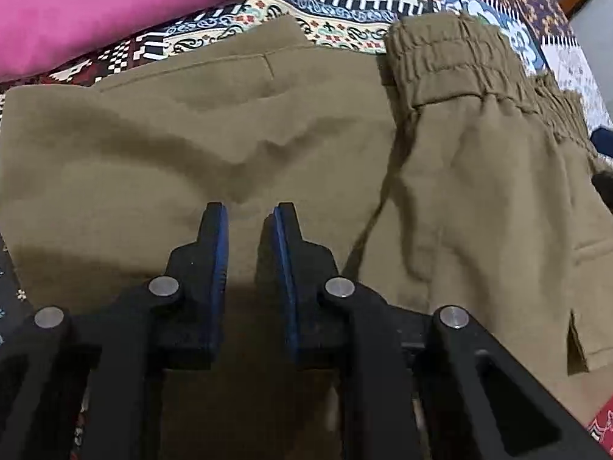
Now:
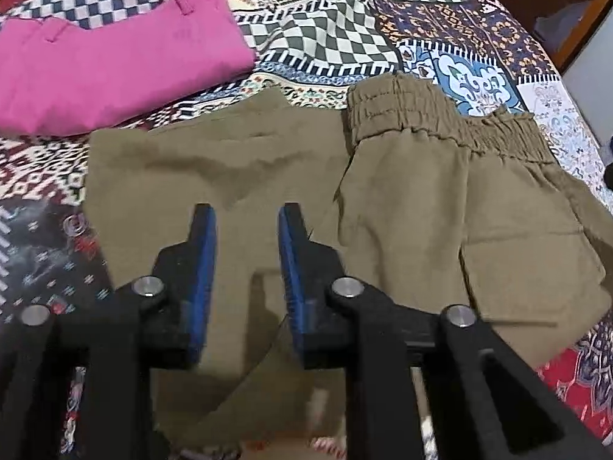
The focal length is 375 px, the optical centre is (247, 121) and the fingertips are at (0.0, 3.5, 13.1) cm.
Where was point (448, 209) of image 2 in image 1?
[556, 221]
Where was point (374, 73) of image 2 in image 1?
[403, 10]
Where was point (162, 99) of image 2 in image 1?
[122, 29]
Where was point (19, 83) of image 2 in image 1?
out of view
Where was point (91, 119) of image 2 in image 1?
[24, 59]
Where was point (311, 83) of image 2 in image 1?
[327, 16]
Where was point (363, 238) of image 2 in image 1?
[447, 265]
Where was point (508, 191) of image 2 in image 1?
[583, 187]
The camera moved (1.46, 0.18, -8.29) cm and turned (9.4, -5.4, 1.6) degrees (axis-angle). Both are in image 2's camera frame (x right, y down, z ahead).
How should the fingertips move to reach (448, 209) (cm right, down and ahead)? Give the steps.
In image 1: (556, 221)
Lens distortion: too large to triangulate
Estimated depth ≈ 15.7 cm
Right of the camera ≈ 9.6 cm
Down from the camera ≈ 4.2 cm
Offset = (right, down, depth) − fingertips = (9.6, 4.2, 15.7) − (0.0, 3.5, 13.1) = (9.6, 0.7, 2.6) cm
If I closed now, would that point be between the fingertips? no
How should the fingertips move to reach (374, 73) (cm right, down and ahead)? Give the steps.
In image 1: (403, 10)
Lens distortion: too large to triangulate
Estimated depth ≈ 31.2 cm
Right of the camera ≈ 11.1 cm
Down from the camera ≈ -4.2 cm
Offset = (right, down, depth) − fingertips = (11.1, -4.2, 31.2) − (0.0, 3.5, 13.1) = (11.1, -7.7, 18.1) cm
If I closed now, would that point be between the fingertips? no
